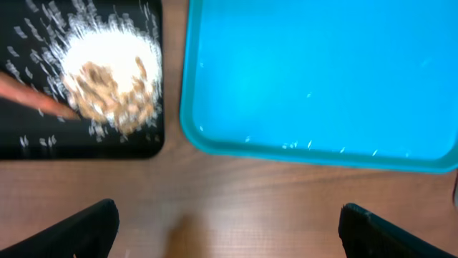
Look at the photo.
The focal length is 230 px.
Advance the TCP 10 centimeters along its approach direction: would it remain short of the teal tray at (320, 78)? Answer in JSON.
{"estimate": true}
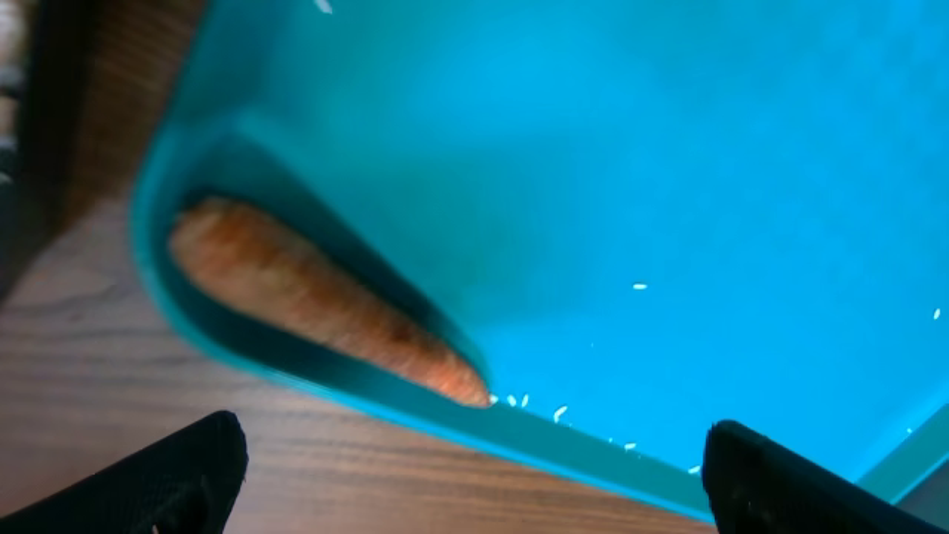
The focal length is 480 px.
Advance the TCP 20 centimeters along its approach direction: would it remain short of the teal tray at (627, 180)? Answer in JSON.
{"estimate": false}
